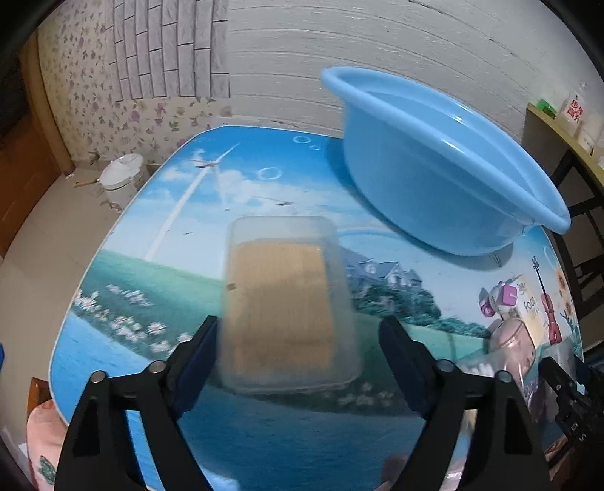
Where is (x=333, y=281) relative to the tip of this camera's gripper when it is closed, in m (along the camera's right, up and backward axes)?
(0.021, 0.019, -0.014)

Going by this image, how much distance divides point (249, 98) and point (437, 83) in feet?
1.819

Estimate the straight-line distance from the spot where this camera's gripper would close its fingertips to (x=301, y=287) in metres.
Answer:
0.018

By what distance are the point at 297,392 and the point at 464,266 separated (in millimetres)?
164

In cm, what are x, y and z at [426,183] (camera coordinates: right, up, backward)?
(7.6, 4.4, -12.1)

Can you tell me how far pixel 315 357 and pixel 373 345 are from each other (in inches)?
1.37

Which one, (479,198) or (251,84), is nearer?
(479,198)

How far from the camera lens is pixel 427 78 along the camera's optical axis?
40.2cm

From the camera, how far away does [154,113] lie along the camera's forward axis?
0.678 meters

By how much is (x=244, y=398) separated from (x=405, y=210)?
155mm

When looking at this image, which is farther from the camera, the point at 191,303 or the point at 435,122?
the point at 435,122

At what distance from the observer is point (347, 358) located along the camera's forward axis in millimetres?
116

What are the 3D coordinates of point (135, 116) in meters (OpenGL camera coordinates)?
(-0.742, 0.622, -0.697)

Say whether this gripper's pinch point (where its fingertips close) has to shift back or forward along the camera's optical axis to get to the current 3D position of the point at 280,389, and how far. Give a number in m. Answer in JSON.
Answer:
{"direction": "back", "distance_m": 0.027}

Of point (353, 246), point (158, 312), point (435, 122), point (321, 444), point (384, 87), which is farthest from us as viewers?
point (435, 122)

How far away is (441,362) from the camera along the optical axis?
0.068 meters

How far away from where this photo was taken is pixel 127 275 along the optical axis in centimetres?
12.9

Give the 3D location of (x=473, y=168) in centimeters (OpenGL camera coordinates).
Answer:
(7.9, 4.0, -8.0)

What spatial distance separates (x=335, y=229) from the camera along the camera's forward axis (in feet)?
0.555

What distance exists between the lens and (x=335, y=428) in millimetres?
93

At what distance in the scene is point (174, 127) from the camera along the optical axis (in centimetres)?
73.0

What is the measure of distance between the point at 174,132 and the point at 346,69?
86.5 centimetres

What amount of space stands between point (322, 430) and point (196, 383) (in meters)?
0.066

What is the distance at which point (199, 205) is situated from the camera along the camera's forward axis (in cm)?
17.3

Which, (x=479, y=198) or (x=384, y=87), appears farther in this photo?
(x=384, y=87)

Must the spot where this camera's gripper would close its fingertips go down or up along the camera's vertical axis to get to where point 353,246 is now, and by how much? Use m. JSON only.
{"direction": "up", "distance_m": 0.041}

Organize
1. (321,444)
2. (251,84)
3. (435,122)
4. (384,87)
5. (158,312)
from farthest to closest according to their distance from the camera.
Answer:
(251,84) → (435,122) → (384,87) → (158,312) → (321,444)
